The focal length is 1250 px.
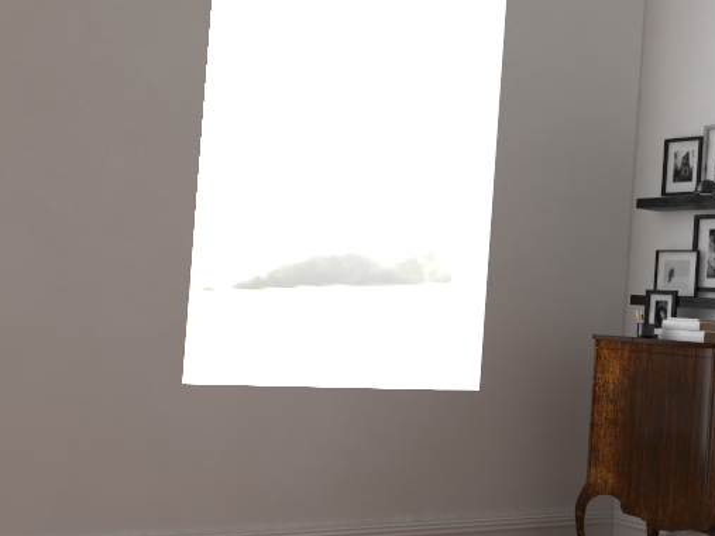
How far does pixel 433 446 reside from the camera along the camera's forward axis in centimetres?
618

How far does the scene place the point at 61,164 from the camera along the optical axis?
16.9ft

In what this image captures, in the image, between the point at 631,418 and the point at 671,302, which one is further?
the point at 671,302

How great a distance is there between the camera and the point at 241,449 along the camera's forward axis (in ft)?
18.4

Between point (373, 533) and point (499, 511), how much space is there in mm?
798

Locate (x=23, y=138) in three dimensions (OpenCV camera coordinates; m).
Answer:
(-1.30, -0.50, 5.06)

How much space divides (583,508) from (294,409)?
157 centimetres

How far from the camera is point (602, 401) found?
6.11 m

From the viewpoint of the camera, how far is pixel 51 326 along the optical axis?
513cm

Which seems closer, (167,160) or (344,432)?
(167,160)

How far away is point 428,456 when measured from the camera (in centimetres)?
616

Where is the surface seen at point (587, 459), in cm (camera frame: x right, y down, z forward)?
(115, 96, 619)

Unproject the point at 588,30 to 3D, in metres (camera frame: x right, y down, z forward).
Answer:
(1.26, -1.29, 6.73)

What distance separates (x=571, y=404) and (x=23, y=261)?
3.05 m

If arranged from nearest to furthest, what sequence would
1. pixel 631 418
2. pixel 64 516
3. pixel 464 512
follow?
1. pixel 64 516
2. pixel 631 418
3. pixel 464 512

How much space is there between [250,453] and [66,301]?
1.08 meters

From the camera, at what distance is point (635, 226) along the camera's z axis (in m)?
6.89

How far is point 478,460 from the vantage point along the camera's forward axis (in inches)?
250

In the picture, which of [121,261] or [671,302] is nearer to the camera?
[121,261]

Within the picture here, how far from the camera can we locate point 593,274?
677 cm

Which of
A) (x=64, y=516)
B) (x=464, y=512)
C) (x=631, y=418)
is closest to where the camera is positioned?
(x=64, y=516)

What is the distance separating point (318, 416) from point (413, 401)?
55 centimetres

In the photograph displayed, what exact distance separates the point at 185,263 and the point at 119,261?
295 millimetres
